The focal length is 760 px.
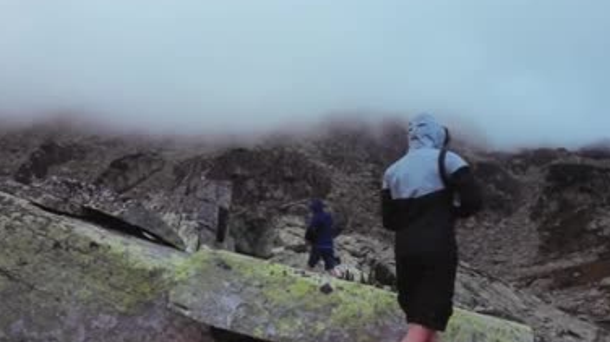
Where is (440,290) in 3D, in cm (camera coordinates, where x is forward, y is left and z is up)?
(931, -166, -147)

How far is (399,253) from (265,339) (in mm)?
3302

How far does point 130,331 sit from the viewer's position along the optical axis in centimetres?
1312

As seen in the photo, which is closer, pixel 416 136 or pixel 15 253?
pixel 416 136

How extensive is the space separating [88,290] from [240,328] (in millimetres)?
3224

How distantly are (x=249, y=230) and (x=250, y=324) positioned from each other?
78.6ft

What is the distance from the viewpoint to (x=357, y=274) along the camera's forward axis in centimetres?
2886

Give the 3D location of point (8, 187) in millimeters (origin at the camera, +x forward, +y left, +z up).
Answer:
(16304, 6110, -331)

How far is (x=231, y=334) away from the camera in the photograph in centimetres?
1248

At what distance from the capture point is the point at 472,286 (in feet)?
138

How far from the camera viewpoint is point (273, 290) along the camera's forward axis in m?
12.5

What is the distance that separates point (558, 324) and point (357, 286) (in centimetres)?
2971

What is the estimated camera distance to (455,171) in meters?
9.51

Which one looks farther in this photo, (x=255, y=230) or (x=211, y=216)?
(x=255, y=230)

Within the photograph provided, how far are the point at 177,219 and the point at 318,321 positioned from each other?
16.4m

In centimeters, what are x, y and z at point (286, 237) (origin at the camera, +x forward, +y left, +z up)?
(5066, 120, -438)

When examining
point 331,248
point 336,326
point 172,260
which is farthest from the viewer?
point 331,248

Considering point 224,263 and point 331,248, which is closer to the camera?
point 224,263

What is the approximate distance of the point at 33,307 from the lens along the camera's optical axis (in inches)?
541

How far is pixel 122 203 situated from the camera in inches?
653

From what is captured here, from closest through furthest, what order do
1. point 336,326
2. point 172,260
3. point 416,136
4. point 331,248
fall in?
point 416,136
point 336,326
point 172,260
point 331,248

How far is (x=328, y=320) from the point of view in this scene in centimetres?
1195

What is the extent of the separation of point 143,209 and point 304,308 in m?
5.91
